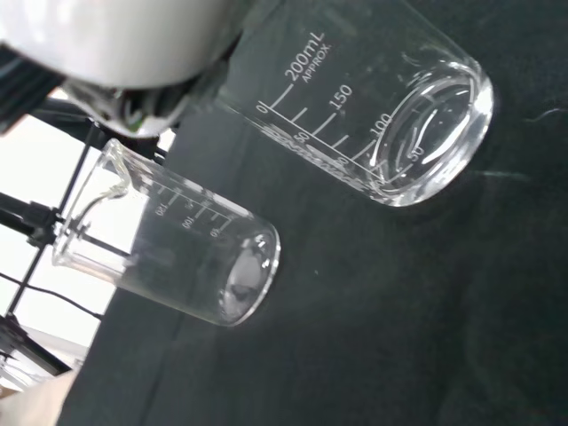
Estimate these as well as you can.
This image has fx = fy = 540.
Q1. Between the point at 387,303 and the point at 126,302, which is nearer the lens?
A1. Looks like the point at 387,303.

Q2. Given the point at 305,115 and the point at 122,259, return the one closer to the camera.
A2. The point at 305,115 is the nearer one.

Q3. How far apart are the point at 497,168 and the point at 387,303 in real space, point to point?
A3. It's about 5.9 cm.

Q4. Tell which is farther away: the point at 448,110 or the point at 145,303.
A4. the point at 145,303

